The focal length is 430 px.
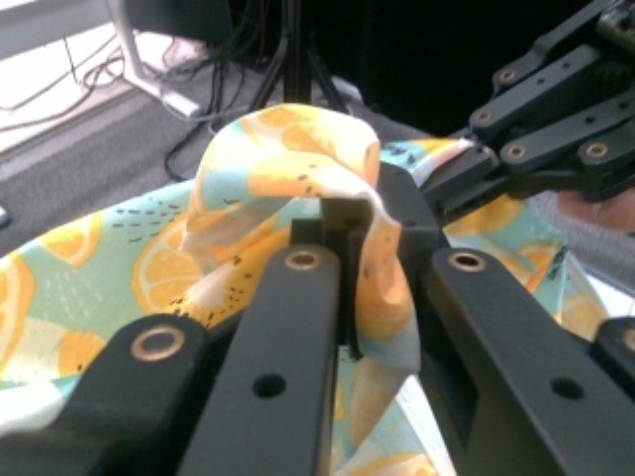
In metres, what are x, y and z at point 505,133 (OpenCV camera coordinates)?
(0.069, -0.038, 0.155)

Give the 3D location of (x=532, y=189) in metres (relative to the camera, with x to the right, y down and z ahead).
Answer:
(0.073, -0.016, 0.143)

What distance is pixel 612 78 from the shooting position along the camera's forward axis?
0.141 metres

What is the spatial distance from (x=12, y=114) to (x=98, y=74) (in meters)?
0.353

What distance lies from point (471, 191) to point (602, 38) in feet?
0.230

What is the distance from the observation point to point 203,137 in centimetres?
161.0

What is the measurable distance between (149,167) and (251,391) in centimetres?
157.1

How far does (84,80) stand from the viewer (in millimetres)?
1737

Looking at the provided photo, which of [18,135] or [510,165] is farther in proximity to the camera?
[18,135]

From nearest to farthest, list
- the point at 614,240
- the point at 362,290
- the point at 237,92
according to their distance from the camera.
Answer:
the point at 362,290 → the point at 614,240 → the point at 237,92

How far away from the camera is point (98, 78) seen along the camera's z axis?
175.5 centimetres

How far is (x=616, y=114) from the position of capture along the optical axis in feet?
0.419

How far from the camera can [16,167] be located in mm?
1450

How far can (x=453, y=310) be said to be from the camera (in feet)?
0.225

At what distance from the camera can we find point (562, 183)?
0.450 feet

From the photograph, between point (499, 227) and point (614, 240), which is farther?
point (614, 240)

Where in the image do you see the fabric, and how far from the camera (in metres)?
(288, 187), 0.084 metres

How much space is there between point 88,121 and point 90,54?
0.389m
